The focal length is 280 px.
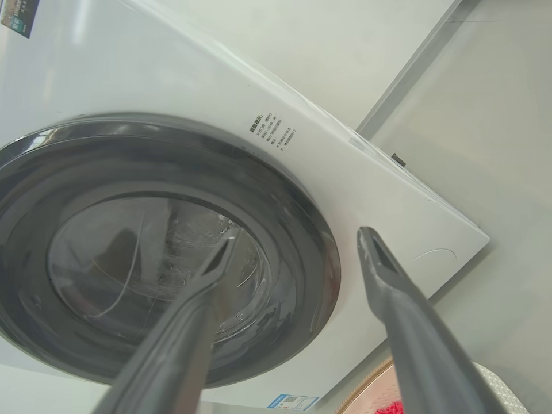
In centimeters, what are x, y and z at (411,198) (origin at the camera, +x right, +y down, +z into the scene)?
(20.1, -1.4, 40.4)

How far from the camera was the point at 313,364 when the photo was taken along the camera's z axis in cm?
56.8

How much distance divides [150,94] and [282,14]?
650 millimetres

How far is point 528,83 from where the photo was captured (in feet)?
1.80

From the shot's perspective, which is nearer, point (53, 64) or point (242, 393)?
point (53, 64)

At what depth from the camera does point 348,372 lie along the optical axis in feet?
1.96

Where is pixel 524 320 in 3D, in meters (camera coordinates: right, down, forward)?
(0.382, 0.174, 0.375)

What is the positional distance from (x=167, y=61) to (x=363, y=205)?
0.953 ft

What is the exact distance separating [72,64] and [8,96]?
0.252ft

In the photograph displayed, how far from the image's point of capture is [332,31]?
0.83 m

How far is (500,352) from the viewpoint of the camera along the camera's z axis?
38.3cm

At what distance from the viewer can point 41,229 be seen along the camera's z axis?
0.37m

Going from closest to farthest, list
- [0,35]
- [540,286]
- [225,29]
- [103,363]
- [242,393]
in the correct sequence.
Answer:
[0,35] < [540,286] < [103,363] < [242,393] < [225,29]

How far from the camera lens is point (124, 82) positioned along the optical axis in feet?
1.03

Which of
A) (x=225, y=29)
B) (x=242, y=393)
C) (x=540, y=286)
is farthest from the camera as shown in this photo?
(x=225, y=29)

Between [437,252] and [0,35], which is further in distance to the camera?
[437,252]

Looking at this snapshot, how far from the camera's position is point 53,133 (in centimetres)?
31.8

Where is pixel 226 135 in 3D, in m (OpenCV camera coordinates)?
(-0.055, -0.080, 0.335)

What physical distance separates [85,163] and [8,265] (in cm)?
18.5

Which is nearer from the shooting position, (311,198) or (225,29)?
(311,198)

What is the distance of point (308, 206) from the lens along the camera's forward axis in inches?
14.51

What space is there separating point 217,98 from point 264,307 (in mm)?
319

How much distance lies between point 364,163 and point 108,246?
1.246ft
